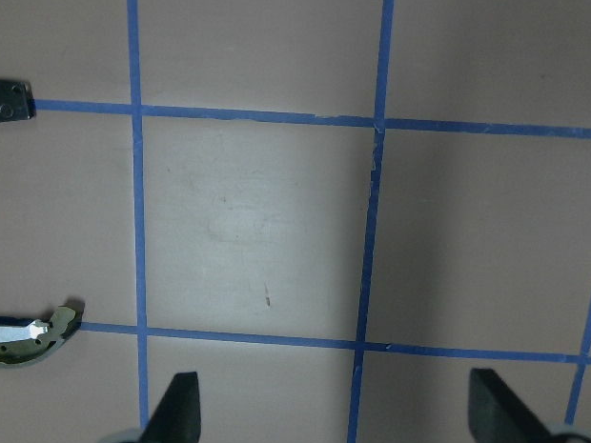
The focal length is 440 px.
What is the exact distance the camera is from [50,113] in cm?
44.0

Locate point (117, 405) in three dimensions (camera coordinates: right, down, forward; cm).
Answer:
(-20.7, 21.4, 51.5)

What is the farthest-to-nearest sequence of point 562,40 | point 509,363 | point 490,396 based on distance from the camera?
point 509,363 > point 562,40 > point 490,396

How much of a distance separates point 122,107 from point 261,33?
0.154 metres

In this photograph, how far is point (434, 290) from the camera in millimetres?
466

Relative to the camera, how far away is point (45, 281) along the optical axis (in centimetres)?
48.2

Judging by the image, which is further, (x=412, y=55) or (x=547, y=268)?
(x=547, y=268)

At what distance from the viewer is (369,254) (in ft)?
1.510

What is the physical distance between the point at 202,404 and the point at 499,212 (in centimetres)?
38.7

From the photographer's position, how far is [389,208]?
0.448 metres

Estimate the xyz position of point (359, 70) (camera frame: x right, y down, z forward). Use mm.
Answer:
(61, -143, 419)

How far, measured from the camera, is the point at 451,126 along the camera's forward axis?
42.7 cm

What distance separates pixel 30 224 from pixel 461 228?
17.69 inches

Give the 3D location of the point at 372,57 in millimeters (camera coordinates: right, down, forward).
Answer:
(72, -155, 416)

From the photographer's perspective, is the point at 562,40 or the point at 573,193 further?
the point at 573,193

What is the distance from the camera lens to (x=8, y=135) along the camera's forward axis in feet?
1.467

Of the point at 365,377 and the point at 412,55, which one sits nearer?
the point at 412,55

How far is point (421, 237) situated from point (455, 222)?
0.119 ft

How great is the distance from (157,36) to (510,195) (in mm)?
377

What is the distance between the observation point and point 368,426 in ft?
1.664

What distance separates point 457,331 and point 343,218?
0.175 metres

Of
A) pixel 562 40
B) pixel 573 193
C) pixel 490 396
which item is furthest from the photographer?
pixel 573 193

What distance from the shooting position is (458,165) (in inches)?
17.15
